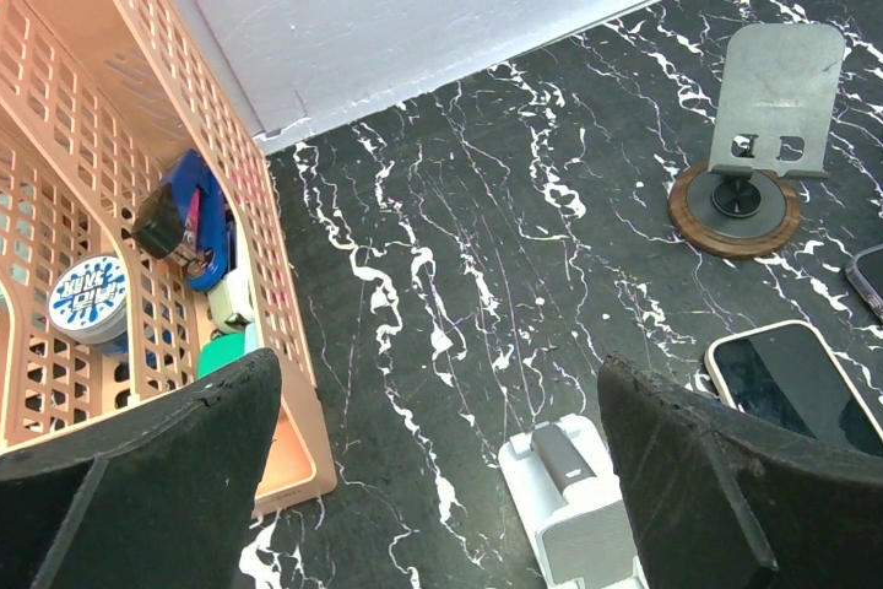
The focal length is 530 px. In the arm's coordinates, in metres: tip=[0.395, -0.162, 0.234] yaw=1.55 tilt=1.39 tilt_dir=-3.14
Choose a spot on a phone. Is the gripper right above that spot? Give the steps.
Phone: at (772, 365)
Where the gripper would land: (483, 495)
Gap right in the picture ≈ 0.191 m
Gap up in the picture ≈ 0.075 m
Picture right, in the arm's axes = (cos(yaw), sin(yaw)) = (cos(1.55), sin(1.55)) = (0.021, 1.000)
Picture up, in the arm's axes = (-sin(yaw), cos(yaw)) = (-1.000, 0.021)
Move = gap right * picture right + gap up * picture up = 0.191 * (0.021, 1.000) + 0.075 * (-1.000, 0.021) = (-0.071, 0.193) m
Goal = tip + move = (0.395, -0.162) + (-0.071, 0.193) = (0.324, 0.031) m
Length of the move = sqrt((-0.071)^2 + 0.193^2) = 0.206 m
Lined up (within 0.02 m)? 0.206 >= 0.02, so no
